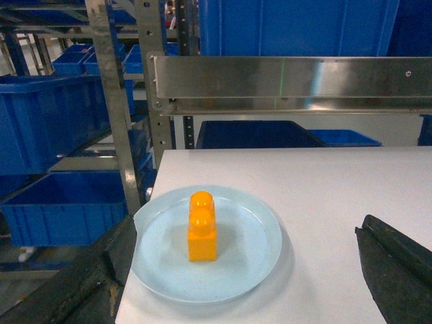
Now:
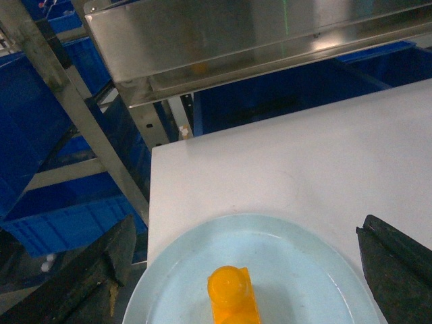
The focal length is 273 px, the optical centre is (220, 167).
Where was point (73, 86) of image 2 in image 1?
[121, 99]
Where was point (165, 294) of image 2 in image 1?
[158, 218]
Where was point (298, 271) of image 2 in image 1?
[244, 220]
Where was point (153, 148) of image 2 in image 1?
[165, 151]
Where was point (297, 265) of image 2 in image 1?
[244, 217]
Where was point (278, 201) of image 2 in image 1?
[242, 189]
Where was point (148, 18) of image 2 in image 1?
[188, 66]
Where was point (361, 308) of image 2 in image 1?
[275, 235]
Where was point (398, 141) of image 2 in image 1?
[327, 174]
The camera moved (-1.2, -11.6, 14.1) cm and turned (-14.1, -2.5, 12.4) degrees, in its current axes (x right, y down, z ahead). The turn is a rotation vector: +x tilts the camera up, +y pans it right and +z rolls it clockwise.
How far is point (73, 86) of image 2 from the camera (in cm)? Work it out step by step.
Match in image 1: (121, 99)
Lens distortion: small
Without the rotation = (121, 99) rotated by (14.1, 2.5, -12.4) degrees = (106, 48)
Shift in y = 48 - 86 = -38 px
Pixels from centre = 48 - 167 = -119 px
Depth = (focal length * move down - pixels from centre * move ahead) / shift = (273 * (-11.6) - (-119) * 14.1) / (-38) = (-3166.8 - (-1677.9)) / (-38) = -1488.9 / (-38) = 39.2 cm
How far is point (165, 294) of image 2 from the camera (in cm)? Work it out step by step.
Match in image 1: (158, 218)
Lens distortion: small
Without the rotation = (158, 218) rotated by (14.1, 2.5, -12.4) degrees = (176, 161)
Shift in y = 161 - 294 = -133 px
Pixels from centre = 161 - 167 = -6 px
Depth = (focal length * move down - pixels from centre * move ahead) / shift = (273 * (-11.6) - (-6) * 14.1) / (-133) = (-3166.8 - (-84.6)) / (-133) = -3082.2 / (-133) = 23.2 cm
